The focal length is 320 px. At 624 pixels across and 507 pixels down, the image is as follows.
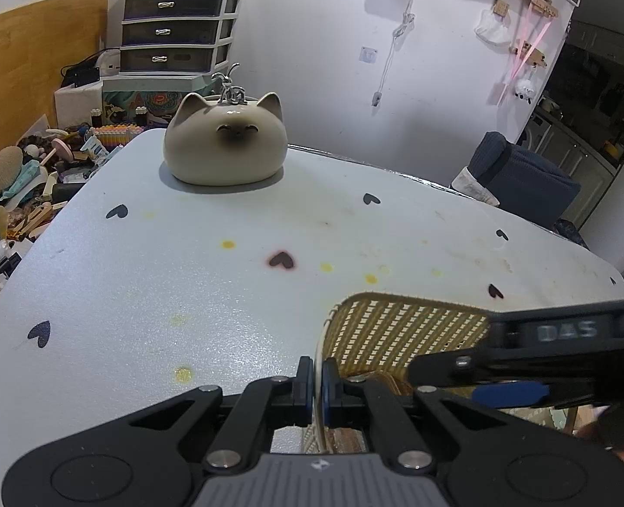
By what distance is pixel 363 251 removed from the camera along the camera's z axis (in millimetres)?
391

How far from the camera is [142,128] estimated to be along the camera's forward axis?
32.16 inches

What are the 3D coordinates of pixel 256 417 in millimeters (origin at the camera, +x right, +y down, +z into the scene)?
(-14, 41, 72)

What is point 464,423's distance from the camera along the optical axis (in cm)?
7.0

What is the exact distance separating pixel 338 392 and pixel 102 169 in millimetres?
492

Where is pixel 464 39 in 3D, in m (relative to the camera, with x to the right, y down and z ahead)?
(0.518, -0.769, 0.855)

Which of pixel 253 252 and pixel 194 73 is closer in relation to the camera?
pixel 253 252

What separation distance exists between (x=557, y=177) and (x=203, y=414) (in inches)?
39.38

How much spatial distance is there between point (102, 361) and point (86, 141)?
788 millimetres

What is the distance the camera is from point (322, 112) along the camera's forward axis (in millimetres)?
1127

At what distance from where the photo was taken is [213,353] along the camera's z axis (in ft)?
0.84

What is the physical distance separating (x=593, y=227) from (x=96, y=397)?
7.983 ft

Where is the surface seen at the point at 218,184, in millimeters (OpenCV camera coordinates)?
(-126, -95, 420)

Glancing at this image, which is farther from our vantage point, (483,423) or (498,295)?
(498,295)

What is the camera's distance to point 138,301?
274 millimetres

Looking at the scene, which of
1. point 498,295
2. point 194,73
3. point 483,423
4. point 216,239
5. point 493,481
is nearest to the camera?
point 493,481

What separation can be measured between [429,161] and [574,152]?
1.65 m

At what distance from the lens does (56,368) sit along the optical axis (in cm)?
20.3

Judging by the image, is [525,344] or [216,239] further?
[216,239]

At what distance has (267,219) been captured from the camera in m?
0.40

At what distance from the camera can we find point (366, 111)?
1.11m

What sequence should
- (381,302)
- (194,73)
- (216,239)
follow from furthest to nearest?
(194,73) → (216,239) → (381,302)

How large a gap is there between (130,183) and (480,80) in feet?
3.80
